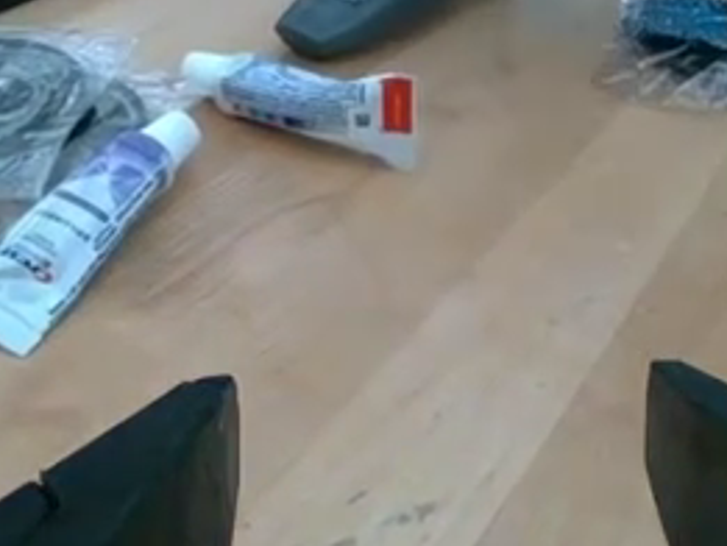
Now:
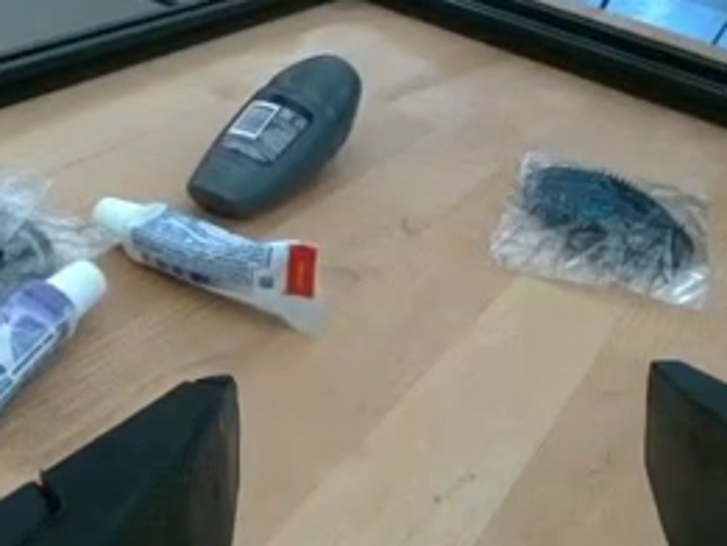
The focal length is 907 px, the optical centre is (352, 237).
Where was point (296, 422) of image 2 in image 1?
[402, 255]
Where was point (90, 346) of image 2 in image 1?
[190, 194]
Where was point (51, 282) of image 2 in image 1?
[145, 132]
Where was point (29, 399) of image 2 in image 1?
[134, 246]
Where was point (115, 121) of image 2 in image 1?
out of view
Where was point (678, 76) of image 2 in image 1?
out of view
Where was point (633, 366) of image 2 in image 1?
out of view
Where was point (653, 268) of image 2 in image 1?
out of view
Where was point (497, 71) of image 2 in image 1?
out of view
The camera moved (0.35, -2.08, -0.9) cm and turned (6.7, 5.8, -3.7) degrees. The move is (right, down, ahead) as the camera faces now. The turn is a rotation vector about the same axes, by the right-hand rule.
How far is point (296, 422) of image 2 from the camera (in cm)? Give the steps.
Same point in image 1: (402, 255)
Lens distortion: small
Without the rotation = (402, 255) rotated by (-6.7, -5.8, 3.7) degrees = (305, 362)
Shift in y = 362 - 422 = -60 px
Pixels from centre = 362 - 237 = 125 px
Depth = (focal length * move down - pixels from centre * move ahead) / shift = (907 * (-2.08) - 125 * (-0.9)) / (-60) = (-1886.56 - (-112.5)) / (-60) = -1774.06 / (-60) = 29.6 cm
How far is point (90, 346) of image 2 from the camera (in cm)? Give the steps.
Same point in image 1: (190, 194)
Lens distortion: small
Without the rotation = (190, 194) rotated by (-6.7, -5.8, 3.7) degrees = (93, 287)
Shift in y = 287 - 346 = -59 px
Pixels from centre = 287 - 237 = 50 px
Depth = (focal length * move down - pixels from centre * move ahead) / shift = (907 * (-2.08) - 50 * (-0.9)) / (-59) = (-1886.56 - (-45)) / (-59) = -1841.56 / (-59) = 31.2 cm
